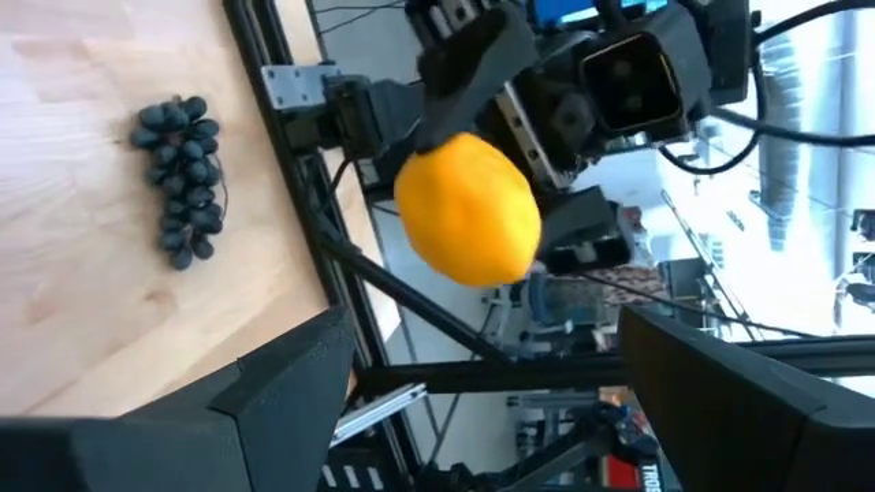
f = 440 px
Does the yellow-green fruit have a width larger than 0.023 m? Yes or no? Yes.
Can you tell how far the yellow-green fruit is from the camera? 0.164 m.
